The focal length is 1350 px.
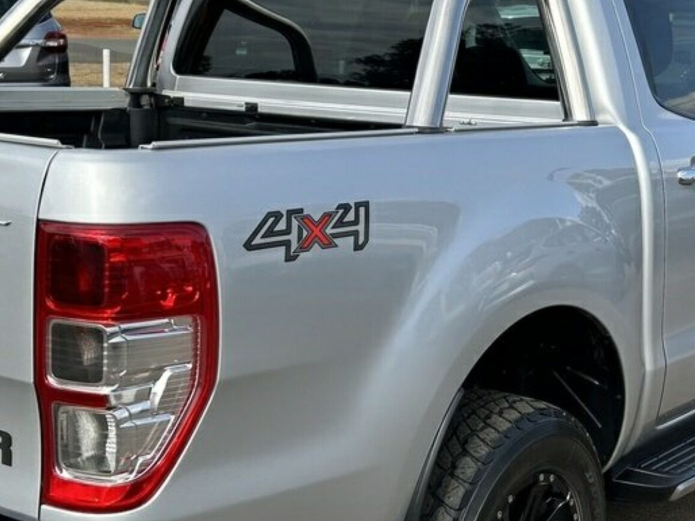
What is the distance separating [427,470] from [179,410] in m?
0.68

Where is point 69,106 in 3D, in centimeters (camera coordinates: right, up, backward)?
(-91, 51, -447)

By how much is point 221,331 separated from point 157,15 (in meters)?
2.41

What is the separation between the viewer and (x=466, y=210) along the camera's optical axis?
112 inches

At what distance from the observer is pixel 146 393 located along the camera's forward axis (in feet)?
7.52

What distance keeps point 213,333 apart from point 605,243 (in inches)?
51.7

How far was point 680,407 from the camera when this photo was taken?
3.85 metres

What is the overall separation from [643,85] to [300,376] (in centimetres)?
161

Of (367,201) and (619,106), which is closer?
(367,201)

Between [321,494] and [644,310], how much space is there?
1277mm

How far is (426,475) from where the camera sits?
2.81 metres

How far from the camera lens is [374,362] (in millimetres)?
2620

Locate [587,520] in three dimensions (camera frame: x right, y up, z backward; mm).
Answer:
(585, -630, -3264)

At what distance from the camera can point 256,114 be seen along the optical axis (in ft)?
13.8

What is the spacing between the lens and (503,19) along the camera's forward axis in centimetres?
378

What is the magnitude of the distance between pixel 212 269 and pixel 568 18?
163 centimetres

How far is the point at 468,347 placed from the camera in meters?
2.83

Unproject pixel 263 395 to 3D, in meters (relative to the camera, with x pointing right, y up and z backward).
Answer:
(-0.15, -0.24, -2.42)

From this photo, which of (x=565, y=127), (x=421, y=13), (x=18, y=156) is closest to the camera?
(x=18, y=156)

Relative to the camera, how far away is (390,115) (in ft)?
12.7

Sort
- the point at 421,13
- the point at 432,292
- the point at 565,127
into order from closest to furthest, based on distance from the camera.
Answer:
the point at 432,292
the point at 565,127
the point at 421,13

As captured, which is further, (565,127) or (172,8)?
(172,8)

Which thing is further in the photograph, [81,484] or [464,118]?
[464,118]
